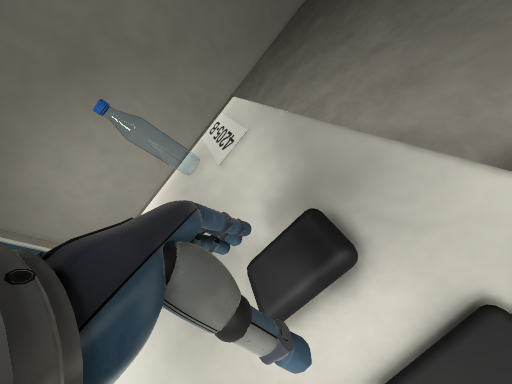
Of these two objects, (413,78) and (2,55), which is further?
(2,55)

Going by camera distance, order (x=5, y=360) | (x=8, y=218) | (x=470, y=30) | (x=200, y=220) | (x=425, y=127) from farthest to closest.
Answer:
(x=8, y=218), (x=470, y=30), (x=425, y=127), (x=200, y=220), (x=5, y=360)

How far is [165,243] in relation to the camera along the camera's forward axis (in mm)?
76

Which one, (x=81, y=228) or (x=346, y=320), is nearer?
(x=346, y=320)

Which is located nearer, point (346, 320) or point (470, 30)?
point (346, 320)

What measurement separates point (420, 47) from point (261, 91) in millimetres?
1745

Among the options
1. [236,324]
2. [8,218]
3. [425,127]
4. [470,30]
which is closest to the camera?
[236,324]

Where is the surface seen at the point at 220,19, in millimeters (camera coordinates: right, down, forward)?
(-543, -2640, 2912)

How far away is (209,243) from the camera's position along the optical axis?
16.8cm

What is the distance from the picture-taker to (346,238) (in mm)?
166

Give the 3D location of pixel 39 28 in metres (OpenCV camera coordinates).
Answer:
(-2.635, -1.990, 2.316)

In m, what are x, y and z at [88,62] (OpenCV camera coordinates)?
(-2.294, -1.773, 2.607)

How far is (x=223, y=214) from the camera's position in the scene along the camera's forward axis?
14.7 centimetres

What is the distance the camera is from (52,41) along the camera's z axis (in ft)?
7.881

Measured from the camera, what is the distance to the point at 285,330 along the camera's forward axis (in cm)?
9.6

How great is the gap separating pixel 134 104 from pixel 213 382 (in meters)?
3.735

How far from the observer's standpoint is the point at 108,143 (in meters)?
3.129

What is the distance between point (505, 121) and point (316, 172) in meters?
1.021

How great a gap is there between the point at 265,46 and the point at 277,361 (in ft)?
13.611

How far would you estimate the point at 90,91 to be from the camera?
108.34 inches

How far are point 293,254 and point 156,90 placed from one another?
145.07 inches

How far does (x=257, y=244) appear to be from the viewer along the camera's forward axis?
0.833 ft

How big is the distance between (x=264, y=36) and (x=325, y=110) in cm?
270.8
